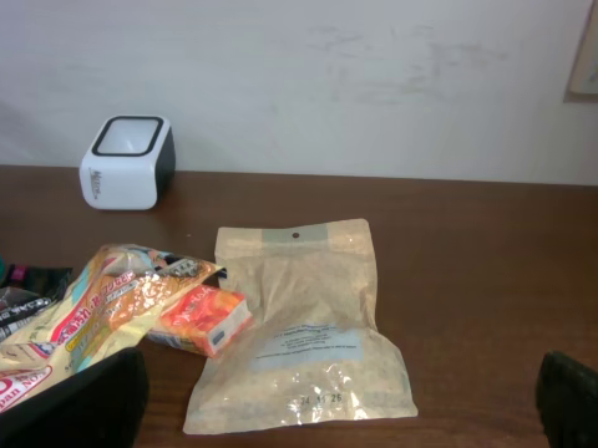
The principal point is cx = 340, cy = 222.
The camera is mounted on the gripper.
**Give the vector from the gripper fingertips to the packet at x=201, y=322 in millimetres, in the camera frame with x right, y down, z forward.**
(-102, 39, 200)

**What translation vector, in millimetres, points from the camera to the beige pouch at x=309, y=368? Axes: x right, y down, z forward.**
(-20, 96, 264)

